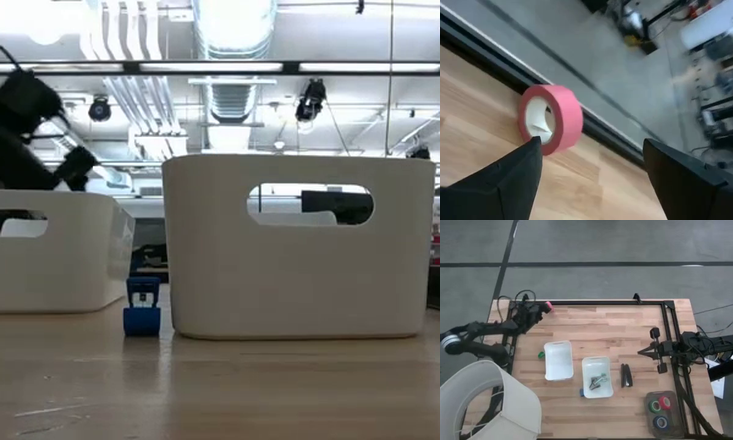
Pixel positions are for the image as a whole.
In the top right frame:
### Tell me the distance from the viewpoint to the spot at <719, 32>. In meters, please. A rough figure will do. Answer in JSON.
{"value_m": 3.45}

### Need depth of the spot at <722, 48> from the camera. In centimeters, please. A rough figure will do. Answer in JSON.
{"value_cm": 357}

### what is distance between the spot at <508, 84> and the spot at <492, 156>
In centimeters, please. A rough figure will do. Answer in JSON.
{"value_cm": 9}

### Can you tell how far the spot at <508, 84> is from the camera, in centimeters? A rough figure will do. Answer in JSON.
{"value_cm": 24}

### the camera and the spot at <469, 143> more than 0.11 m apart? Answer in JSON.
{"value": true}

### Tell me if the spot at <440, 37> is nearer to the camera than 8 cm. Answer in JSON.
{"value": false}

